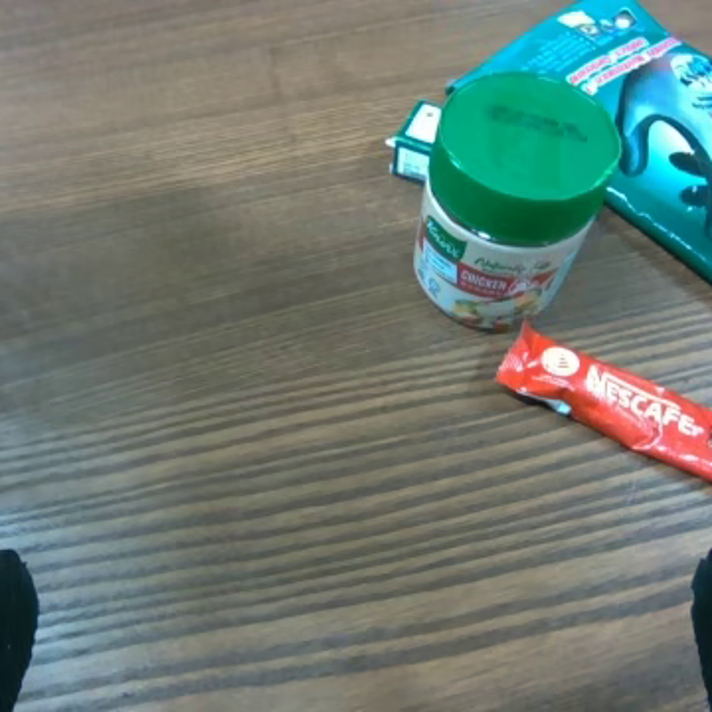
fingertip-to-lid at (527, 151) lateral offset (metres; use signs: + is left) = -0.055
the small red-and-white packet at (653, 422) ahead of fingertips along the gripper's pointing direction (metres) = 0.145
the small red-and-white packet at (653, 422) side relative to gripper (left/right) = right
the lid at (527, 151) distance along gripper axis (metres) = 0.162
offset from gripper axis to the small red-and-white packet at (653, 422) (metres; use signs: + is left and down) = -0.112, 0.061
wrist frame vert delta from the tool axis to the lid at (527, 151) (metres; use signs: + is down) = -0.039
